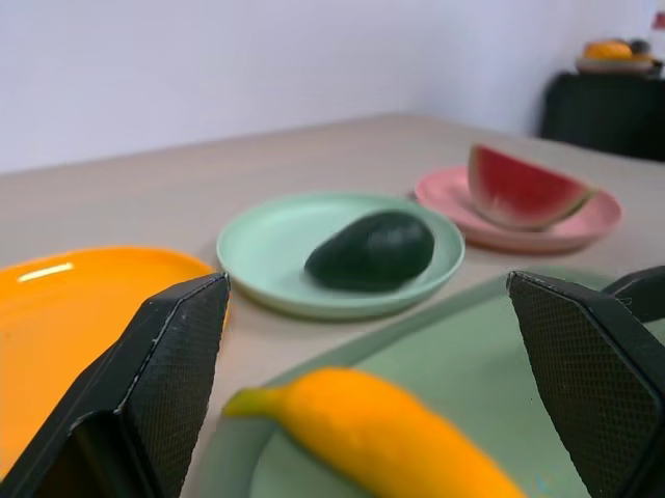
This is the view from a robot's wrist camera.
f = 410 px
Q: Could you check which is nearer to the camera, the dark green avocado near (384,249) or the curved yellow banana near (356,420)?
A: curved yellow banana
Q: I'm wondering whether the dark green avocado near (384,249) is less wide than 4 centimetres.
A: No
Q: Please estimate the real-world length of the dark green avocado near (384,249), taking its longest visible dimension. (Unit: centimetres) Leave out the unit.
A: 8.4
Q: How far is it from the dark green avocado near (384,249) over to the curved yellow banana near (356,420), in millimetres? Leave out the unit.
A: 142
